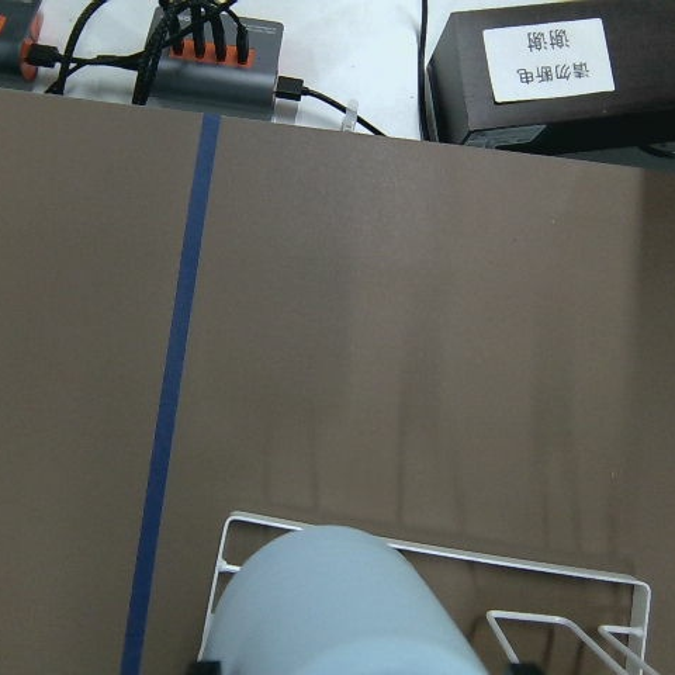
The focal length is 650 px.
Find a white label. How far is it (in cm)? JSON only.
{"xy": [560, 59], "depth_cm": 41.8}
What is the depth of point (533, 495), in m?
0.36
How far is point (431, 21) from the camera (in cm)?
48.9
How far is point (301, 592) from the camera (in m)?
0.16
